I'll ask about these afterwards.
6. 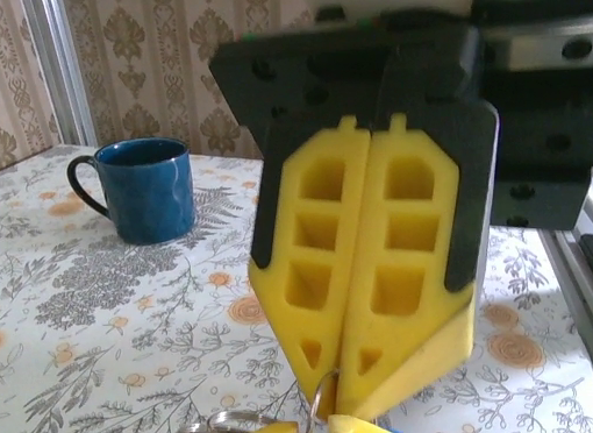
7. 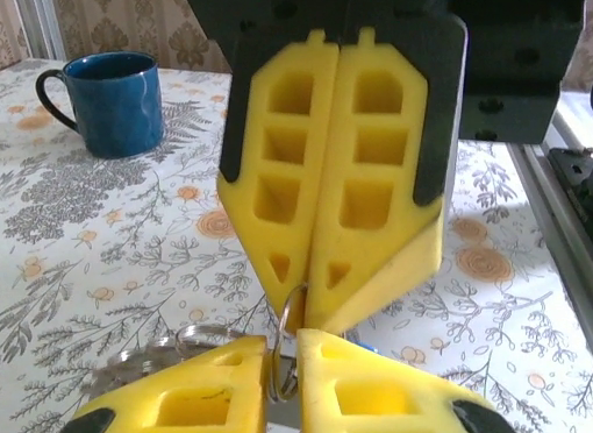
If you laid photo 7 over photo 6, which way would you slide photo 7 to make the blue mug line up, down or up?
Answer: down
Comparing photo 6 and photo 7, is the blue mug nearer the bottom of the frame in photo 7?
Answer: no
